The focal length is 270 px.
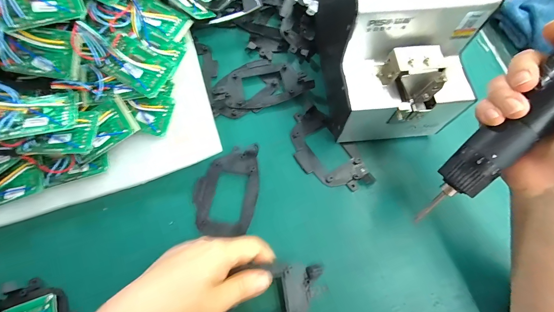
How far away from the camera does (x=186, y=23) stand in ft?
1.150

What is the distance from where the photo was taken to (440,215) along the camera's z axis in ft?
0.969

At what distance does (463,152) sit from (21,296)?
430mm

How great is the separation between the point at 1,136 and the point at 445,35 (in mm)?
438

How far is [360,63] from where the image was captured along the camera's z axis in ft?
0.888

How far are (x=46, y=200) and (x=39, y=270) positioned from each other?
0.071 meters

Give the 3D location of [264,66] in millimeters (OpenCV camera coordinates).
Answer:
(-17, -122, 365)

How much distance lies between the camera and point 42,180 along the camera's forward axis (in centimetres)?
28.9

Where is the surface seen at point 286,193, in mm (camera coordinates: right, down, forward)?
(11, 43, 307)

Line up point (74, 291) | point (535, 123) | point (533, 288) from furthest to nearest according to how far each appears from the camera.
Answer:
1. point (74, 291)
2. point (533, 288)
3. point (535, 123)

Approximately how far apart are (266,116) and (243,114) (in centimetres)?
3.0

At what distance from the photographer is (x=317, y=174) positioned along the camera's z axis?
31.1 cm

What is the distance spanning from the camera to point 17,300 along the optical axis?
264mm

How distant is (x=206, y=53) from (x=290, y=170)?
212mm

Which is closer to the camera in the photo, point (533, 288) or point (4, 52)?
point (533, 288)

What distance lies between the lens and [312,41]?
1.271ft

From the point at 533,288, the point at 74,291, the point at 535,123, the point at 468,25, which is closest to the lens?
the point at 535,123

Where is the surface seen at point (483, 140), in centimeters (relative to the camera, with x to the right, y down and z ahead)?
(15.8, -1.2, 20.4)

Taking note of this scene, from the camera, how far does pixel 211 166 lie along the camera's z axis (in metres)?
0.313

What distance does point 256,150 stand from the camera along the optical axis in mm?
310

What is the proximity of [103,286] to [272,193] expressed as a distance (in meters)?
0.198

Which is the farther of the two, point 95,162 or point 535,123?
point 95,162

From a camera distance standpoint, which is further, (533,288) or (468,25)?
(468,25)
